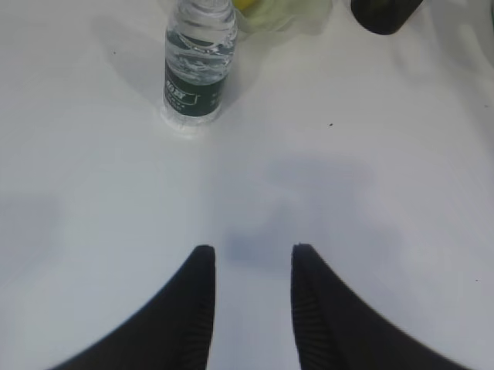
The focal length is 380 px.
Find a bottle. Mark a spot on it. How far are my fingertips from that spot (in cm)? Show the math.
Where the fingertips would meet: pixel (254, 272), depth ≈ 12.0 cm
Bottle: pixel (201, 30), depth ≈ 28.2 cm
Forward = object depth - fingertip depth = 28.2 - 12.0 = 16.2 cm
Right of the fingertips ≈ -3.6 cm
Down from the fingertips ≈ -13.7 cm
Distance = sqrt(forward^2 + right^2 + down^2) = sqrt(16.2^2 + (-3.6)^2 + (-13.7)^2) = 21.5 cm
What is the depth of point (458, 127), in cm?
48.9
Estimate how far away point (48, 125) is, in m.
0.366
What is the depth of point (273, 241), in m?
0.375
